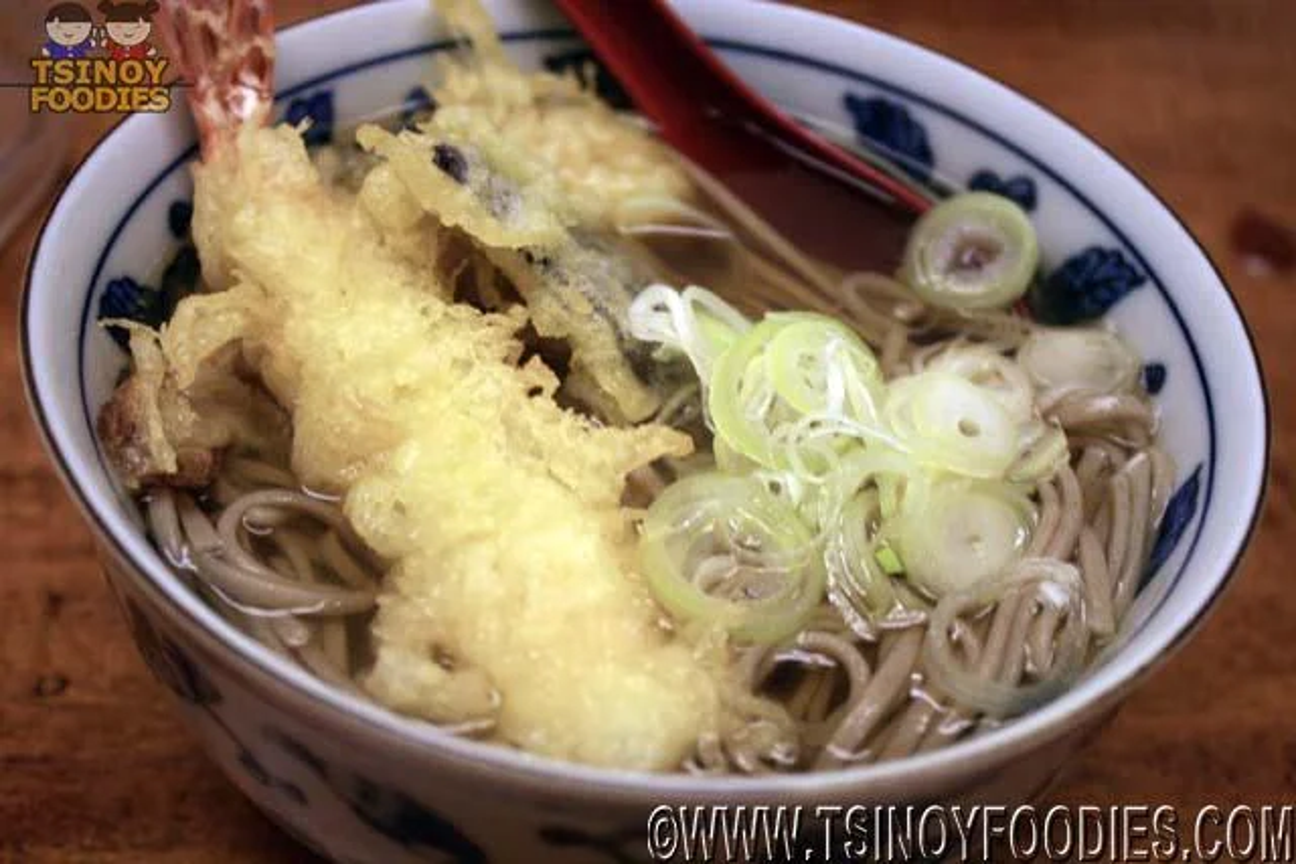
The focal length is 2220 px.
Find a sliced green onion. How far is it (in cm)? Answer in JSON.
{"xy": [732, 557], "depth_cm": 31.2}
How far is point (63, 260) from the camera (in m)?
0.31
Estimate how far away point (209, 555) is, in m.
0.31
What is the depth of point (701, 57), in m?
0.38
